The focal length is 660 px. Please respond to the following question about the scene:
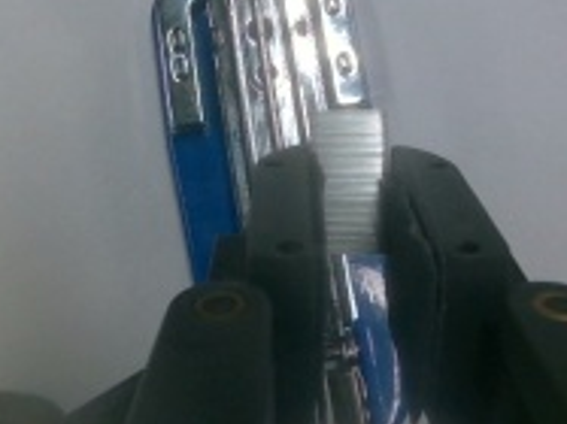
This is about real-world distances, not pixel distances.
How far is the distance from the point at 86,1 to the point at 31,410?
155mm

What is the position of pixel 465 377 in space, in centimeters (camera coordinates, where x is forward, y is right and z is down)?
(7.8, 2.1, 1.9)

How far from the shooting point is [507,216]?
0.188 meters

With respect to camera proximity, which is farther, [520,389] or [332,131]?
[332,131]

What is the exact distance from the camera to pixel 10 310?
0.178m

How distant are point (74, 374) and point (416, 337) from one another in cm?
12.0

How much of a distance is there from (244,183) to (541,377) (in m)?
0.108

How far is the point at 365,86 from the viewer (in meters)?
0.177

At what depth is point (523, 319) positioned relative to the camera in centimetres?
6.8

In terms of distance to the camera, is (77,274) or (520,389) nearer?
(520,389)

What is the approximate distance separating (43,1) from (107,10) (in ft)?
0.062

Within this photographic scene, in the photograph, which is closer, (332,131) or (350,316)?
(332,131)

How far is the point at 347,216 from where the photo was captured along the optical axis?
0.103m

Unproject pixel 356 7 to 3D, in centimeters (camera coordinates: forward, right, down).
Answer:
(19.4, 2.2, -6.2)

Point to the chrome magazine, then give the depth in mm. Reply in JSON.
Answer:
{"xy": [280, 25], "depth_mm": 165}

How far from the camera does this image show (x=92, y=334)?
178mm

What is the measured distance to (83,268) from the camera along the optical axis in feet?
0.593

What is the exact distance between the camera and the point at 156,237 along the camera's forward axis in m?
0.183
